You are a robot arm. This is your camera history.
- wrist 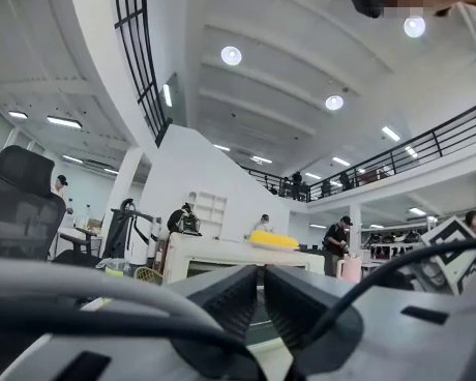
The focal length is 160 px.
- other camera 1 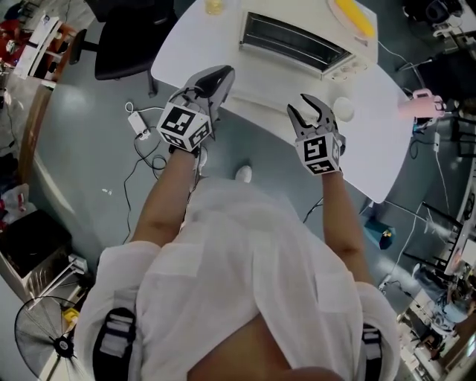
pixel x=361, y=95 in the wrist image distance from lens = 4.0 m.
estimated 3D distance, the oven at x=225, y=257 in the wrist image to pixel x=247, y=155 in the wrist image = 9.5 m.
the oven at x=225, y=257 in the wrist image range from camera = 0.3 m.
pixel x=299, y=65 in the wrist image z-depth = 4.0 m.
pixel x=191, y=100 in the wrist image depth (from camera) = 5.4 m.
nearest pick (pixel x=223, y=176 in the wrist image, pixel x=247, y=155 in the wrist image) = Pixel x=223, y=176 in the wrist image.
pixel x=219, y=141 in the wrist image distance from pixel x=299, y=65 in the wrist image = 5.9 m.
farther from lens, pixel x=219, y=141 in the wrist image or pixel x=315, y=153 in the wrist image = Pixel x=219, y=141 in the wrist image.
